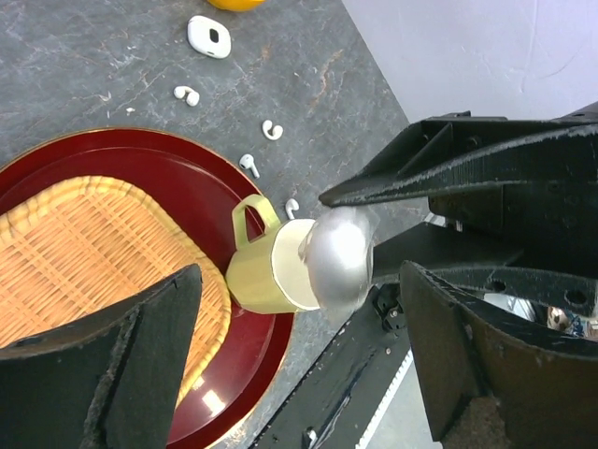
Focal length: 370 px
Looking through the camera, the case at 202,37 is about 43.4 centimetres away.
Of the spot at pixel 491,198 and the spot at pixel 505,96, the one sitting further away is the spot at pixel 505,96.
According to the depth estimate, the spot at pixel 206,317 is 35.0 centimetres from the camera.
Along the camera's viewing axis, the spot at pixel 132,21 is 40.3 centimetres out.
